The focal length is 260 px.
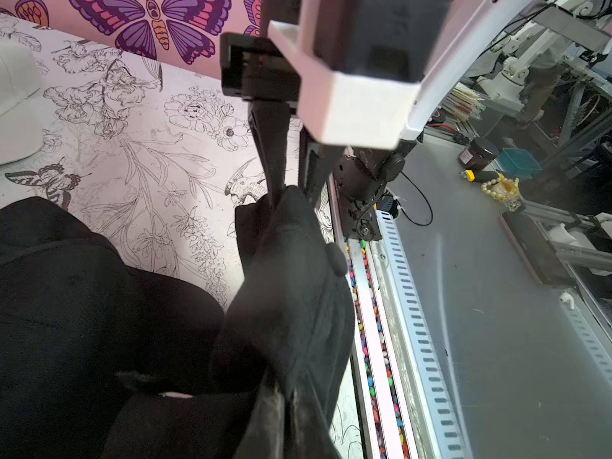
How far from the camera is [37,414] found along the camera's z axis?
15.0cm

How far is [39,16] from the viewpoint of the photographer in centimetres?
48.4

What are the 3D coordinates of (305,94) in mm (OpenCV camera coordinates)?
(-1, -46, 92)

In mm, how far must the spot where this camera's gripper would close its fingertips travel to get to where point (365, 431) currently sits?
275

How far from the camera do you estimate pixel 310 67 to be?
86 mm

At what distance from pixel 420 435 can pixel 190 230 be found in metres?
0.373

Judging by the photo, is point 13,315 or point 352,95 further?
point 13,315

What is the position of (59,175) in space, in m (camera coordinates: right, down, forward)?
(-0.330, -0.068, 0.319)

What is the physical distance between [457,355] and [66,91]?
727mm

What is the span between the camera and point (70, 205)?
304 millimetres

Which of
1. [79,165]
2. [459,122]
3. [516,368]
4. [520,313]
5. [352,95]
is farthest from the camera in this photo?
[459,122]

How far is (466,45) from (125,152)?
1.572 feet

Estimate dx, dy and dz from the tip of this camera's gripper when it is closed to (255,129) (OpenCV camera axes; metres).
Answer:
(-0.024, -0.105, 0.057)

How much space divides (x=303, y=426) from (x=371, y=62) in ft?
0.304

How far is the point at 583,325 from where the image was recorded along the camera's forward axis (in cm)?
53.5

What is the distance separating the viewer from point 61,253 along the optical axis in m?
0.180

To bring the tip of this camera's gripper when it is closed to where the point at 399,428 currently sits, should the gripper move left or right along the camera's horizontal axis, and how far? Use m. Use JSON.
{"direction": "right", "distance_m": 0.115}

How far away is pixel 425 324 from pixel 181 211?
0.394m

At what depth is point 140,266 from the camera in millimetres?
299

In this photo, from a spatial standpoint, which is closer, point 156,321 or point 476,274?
point 156,321

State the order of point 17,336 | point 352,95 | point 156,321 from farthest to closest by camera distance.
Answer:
1. point 156,321
2. point 17,336
3. point 352,95

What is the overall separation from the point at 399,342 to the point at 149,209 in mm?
389

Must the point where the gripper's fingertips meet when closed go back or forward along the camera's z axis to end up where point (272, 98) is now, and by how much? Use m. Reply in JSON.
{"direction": "forward", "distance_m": 0.046}

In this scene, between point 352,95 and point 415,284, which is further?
point 415,284

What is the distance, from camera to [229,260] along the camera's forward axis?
1.132 feet

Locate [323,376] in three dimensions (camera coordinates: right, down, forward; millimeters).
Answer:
(5, 47, 89)

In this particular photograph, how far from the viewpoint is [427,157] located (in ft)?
2.257
